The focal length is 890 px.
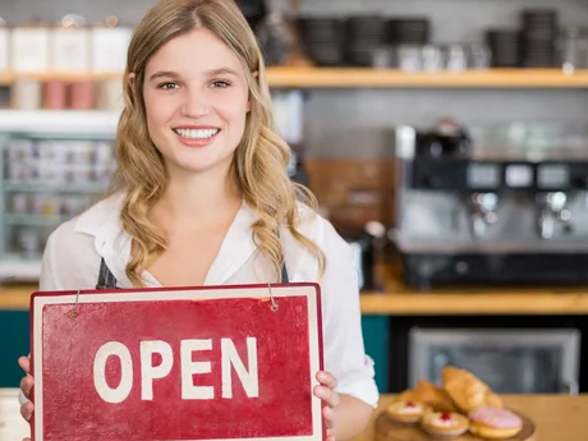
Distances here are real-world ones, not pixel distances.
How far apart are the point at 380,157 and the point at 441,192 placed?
74cm

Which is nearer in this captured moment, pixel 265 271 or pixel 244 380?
pixel 244 380

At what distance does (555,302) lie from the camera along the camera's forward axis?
3.33m

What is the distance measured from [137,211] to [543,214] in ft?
7.98

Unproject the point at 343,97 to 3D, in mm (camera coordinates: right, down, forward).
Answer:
(234, -584, 4225)

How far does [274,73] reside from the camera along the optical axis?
381 cm

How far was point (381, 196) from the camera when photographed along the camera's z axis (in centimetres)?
426

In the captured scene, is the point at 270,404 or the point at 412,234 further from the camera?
the point at 412,234

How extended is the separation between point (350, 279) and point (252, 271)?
0.18 meters

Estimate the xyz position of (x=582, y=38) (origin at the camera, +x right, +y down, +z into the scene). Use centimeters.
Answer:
(126, -79, 385)

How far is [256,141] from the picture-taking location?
1573 millimetres

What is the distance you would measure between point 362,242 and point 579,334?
3.04 ft

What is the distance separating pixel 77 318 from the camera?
1.31 metres

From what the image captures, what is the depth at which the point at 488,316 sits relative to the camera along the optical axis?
3.47 m

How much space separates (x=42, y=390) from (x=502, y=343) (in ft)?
7.90

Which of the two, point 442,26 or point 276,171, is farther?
point 442,26

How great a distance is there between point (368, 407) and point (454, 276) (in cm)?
184

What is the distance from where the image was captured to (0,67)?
149 inches

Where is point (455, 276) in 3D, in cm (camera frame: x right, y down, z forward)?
(61, 21, 337)

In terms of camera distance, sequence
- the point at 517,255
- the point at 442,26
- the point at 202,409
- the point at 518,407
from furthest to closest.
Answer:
the point at 442,26 → the point at 517,255 → the point at 518,407 → the point at 202,409

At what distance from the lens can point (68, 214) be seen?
3.64 m

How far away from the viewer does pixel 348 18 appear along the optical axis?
12.9ft

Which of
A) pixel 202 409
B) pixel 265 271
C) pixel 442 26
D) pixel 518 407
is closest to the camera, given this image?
pixel 202 409
